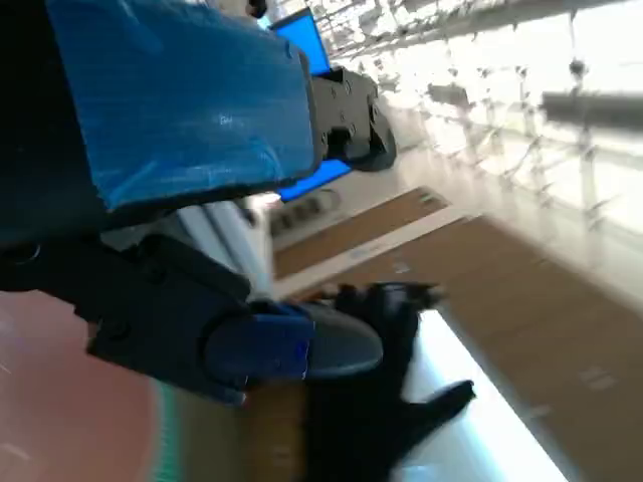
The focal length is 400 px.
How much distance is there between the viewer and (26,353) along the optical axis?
298 mm

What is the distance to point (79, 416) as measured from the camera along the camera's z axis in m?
0.303

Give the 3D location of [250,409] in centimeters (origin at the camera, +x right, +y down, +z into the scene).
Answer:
(-48.1, 114.4, 270.8)

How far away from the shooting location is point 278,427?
2485mm

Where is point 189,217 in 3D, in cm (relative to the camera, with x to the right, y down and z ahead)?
(-38.3, -7.6, 115.2)

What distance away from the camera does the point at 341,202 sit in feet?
16.123

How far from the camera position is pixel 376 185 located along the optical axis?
489.4 centimetres

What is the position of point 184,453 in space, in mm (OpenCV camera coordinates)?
(-633, 978, 1819)

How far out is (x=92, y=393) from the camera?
31.0cm

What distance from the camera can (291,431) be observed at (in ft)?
7.933

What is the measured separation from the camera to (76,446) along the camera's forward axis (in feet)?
0.959

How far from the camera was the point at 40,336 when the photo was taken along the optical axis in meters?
0.303
